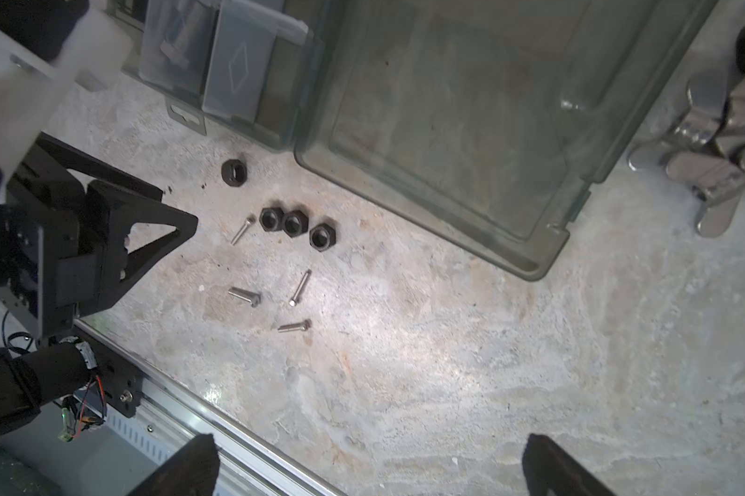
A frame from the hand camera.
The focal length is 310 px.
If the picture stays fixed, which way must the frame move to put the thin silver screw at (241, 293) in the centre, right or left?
Left.
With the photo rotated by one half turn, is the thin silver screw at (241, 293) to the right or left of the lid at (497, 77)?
Right.
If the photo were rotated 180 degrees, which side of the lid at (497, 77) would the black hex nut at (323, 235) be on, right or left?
Right.
